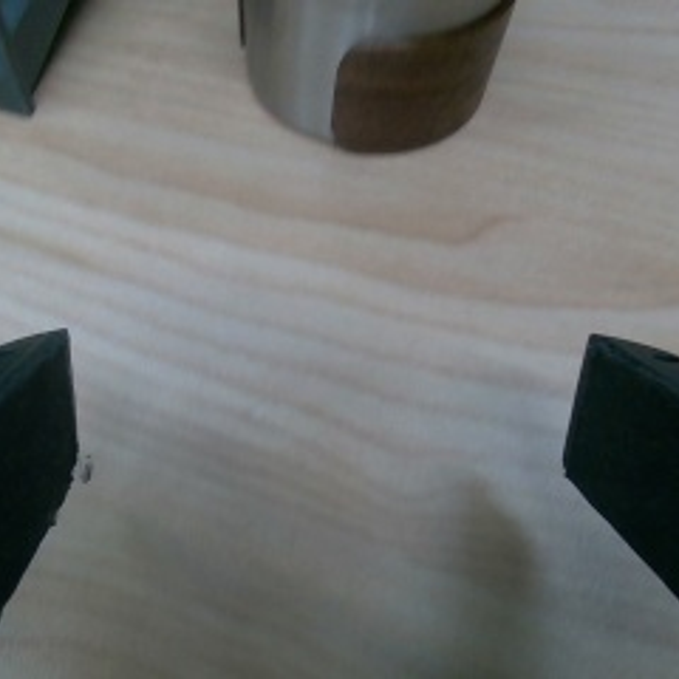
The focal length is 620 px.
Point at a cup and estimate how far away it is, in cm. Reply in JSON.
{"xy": [372, 69], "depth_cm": 13.6}
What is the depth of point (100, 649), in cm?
10.2
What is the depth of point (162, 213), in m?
0.150
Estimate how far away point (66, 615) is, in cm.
10.4
